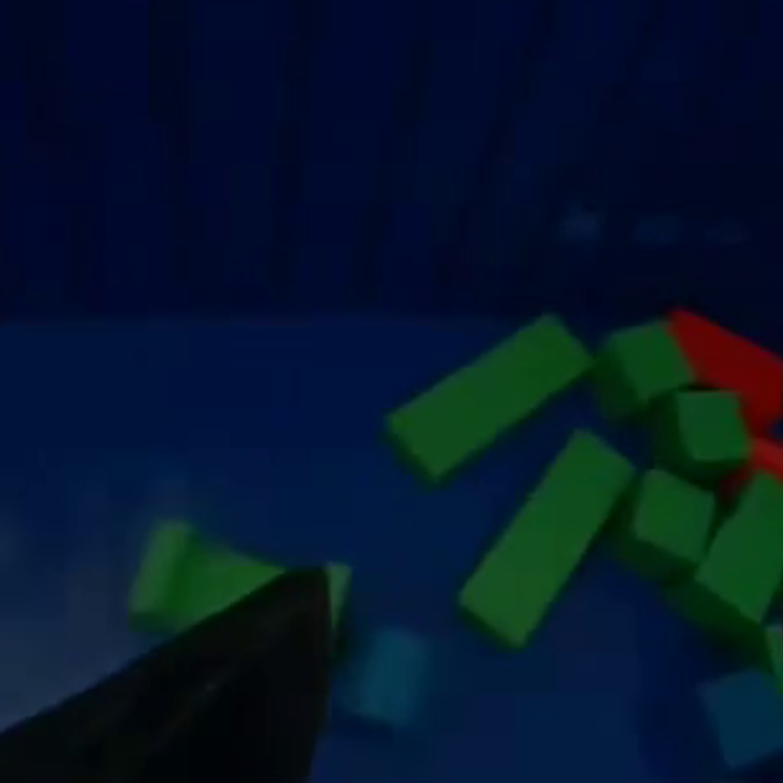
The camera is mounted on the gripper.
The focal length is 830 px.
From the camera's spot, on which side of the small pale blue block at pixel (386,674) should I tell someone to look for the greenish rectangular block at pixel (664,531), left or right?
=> right
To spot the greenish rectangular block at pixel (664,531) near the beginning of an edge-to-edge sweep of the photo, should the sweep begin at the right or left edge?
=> right
